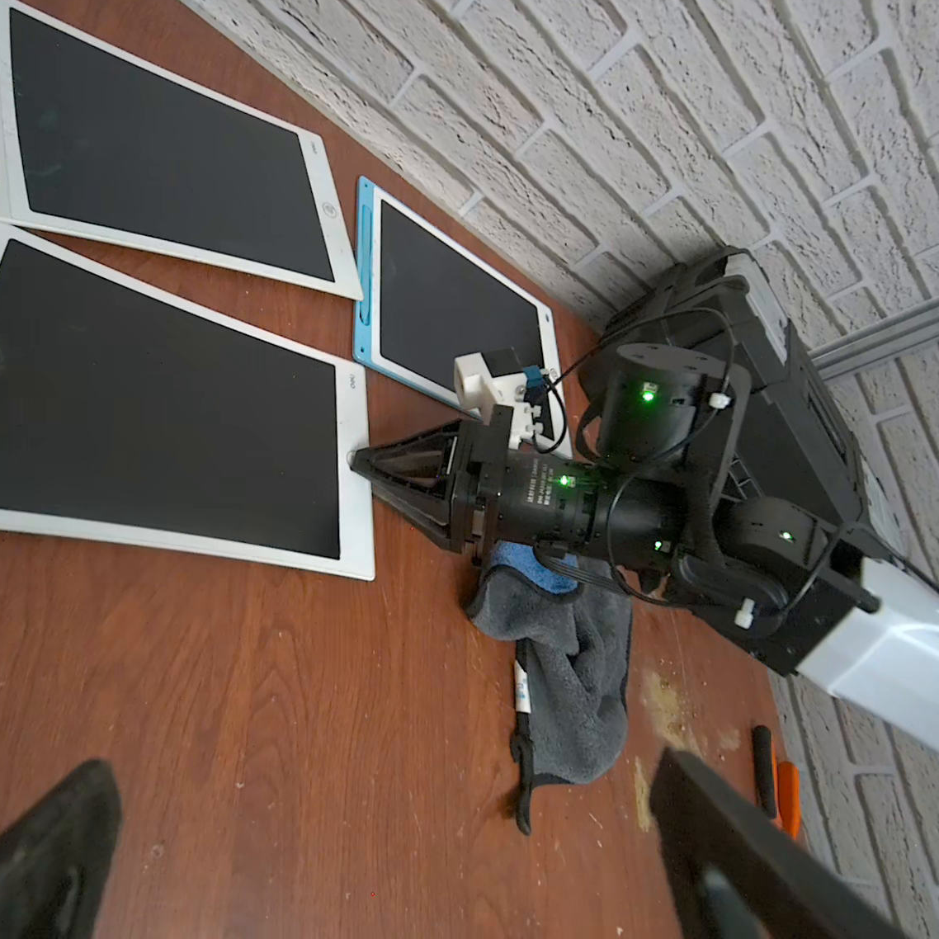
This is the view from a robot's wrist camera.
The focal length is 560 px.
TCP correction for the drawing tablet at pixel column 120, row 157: 0.17 m left; 0.09 m up.
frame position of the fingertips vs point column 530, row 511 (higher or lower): Lower.
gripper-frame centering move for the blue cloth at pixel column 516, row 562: 0.10 m right; 0.17 m down.
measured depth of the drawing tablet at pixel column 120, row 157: 0.35 m.
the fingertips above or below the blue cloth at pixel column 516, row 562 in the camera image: Below.
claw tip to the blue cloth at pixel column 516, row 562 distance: 0.35 m.
